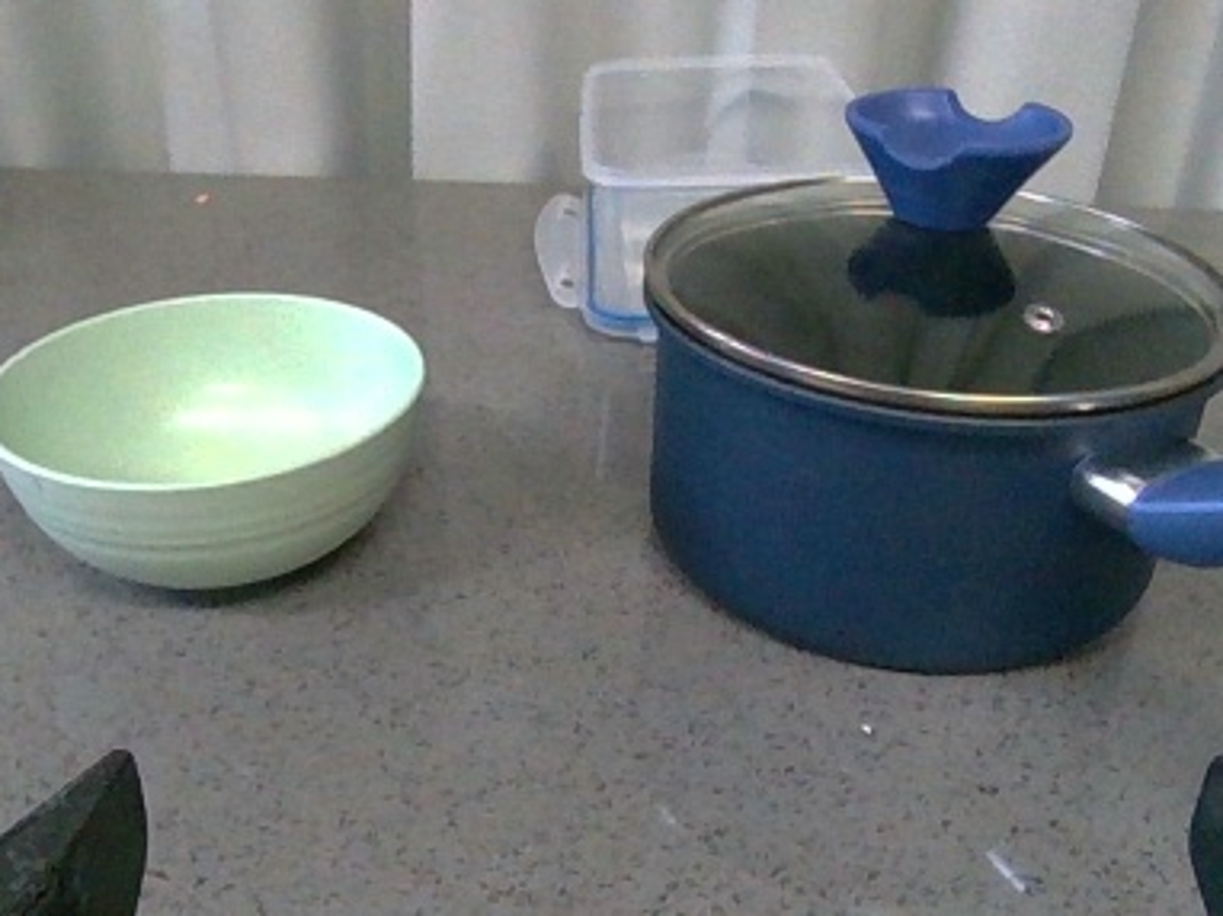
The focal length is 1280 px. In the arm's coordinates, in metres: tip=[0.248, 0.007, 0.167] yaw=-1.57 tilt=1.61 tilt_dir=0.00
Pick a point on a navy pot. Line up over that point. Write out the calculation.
Navy pot: pixel (923, 472)
Going straight down, the gripper lands: below the picture
Error right in the picture ≈ 0.086 m
Error up in the picture ≈ 0.210 m
Picture right, in the arm's axes = (cos(yaw), sin(yaw)) = (cos(-1.57), sin(-1.57)) = (0.001, -1.000)
Picture up, in the arm's axes = (-sin(yaw), cos(yaw)) = (1.000, 0.001)
Move = error right × picture right + error up × picture up = 0.086 × (0.001, -1.000) + 0.210 × (1.000, 0.001) = (0.210, -0.086) m
New position = tip + move = (0.248, 0.007) + (0.210, -0.086) = (0.458, -0.079) m
Length of the move = √(0.210² + (-0.086)²) = 0.227 m
Lined up already (within 0.02 m)? 0.227 ≥ 0.02, so no
